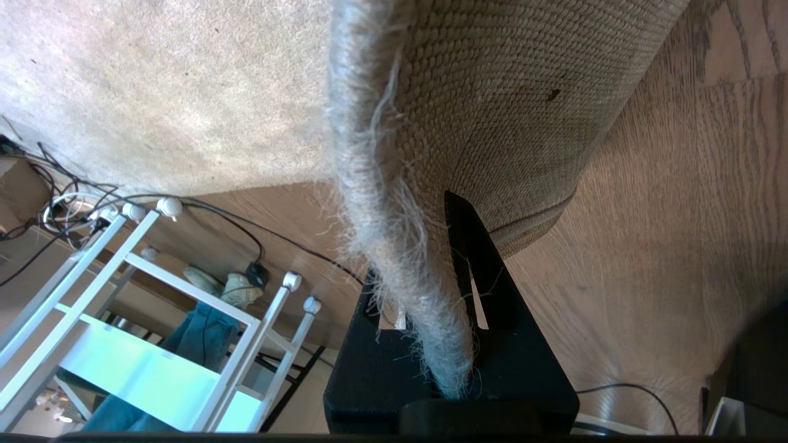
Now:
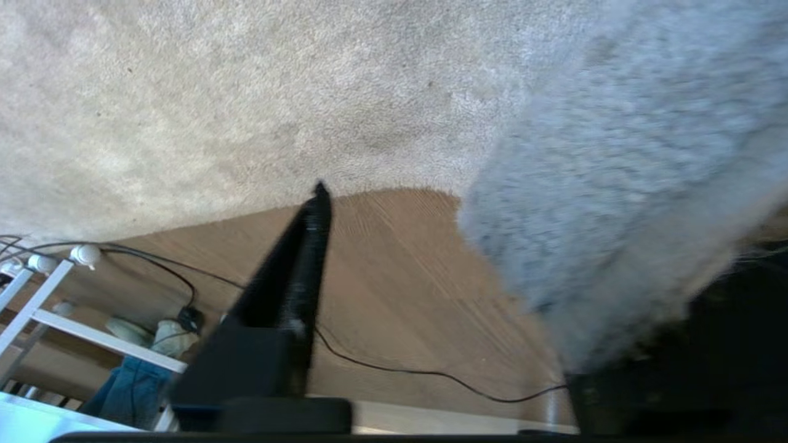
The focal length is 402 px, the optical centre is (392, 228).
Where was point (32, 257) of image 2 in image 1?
[125, 205]
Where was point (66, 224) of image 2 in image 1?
[155, 177]
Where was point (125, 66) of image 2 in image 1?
[212, 26]
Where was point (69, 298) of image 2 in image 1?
[154, 245]
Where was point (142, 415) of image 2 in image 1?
[211, 356]
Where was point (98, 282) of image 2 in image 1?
[179, 232]
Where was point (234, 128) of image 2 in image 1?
[311, 91]
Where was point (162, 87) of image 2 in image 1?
[245, 47]
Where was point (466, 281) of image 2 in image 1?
[534, 265]
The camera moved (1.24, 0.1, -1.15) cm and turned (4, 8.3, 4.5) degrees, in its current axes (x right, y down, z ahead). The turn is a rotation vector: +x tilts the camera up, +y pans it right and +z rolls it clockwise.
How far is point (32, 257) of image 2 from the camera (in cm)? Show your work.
Match in image 1: (125, 205)
Lens distortion: small
With the camera's turn undone = (125, 205) rotated by (-4, -8.3, -4.5) degrees = (31, 258)
Parallax in x = 31 - 32 = -1 px, too small to triangulate
Depth by eye: about 89.7 cm
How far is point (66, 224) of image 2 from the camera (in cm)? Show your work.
Match in image 1: (155, 177)
Lens distortion: small
With the camera's turn undone = (155, 177) rotated by (-4, -8.3, -4.5) degrees = (67, 224)
Parallax in x = 67 - 66 = 1 px, too small to triangulate
Depth by eye: about 73.1 cm
